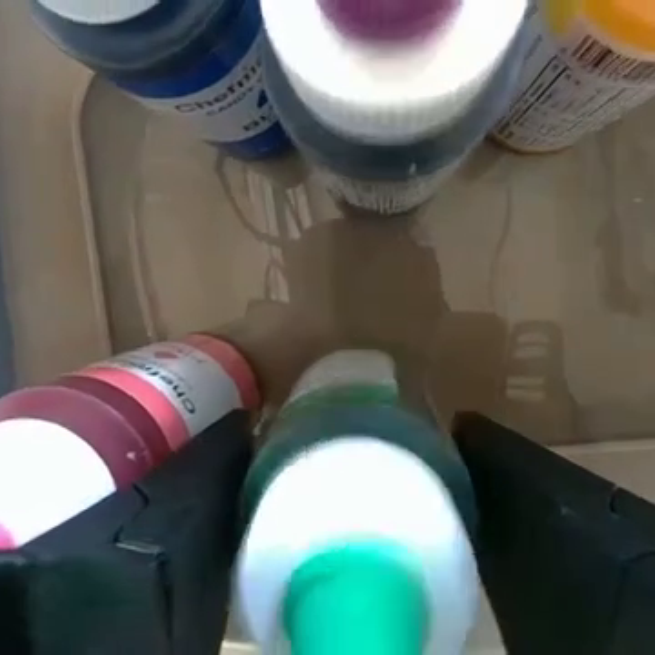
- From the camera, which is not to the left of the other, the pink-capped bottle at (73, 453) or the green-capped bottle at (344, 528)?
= the green-capped bottle
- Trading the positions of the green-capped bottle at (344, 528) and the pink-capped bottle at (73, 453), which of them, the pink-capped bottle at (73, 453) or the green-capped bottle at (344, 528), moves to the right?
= the pink-capped bottle
